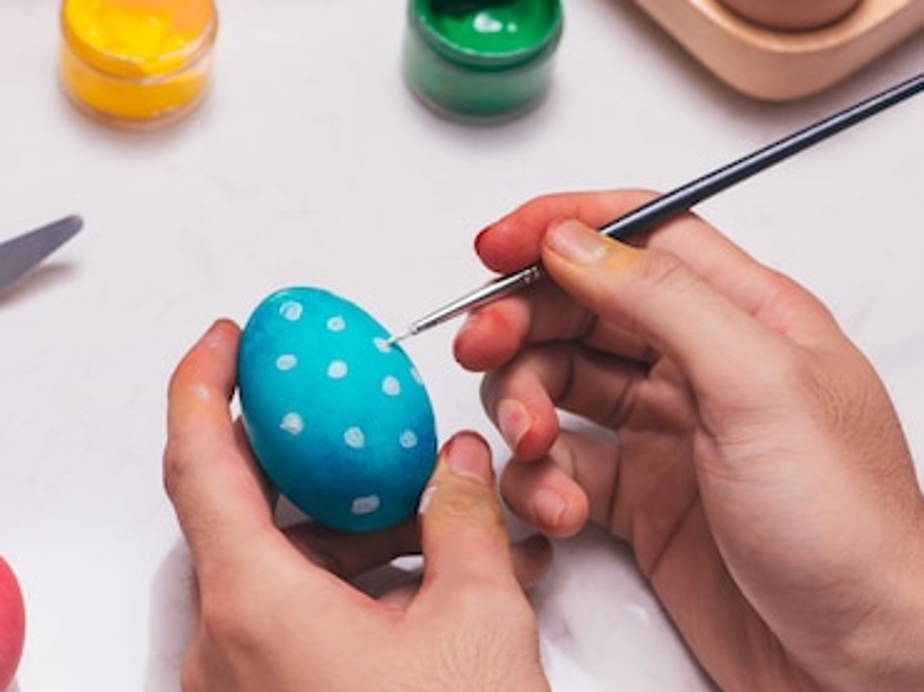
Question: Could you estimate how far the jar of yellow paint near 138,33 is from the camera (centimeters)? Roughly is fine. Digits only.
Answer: 76

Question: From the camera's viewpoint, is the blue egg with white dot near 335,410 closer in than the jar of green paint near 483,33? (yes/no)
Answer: yes

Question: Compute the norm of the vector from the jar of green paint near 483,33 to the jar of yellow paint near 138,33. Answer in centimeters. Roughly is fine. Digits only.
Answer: 9

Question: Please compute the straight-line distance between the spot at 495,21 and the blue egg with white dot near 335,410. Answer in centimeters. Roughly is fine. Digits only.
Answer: 17

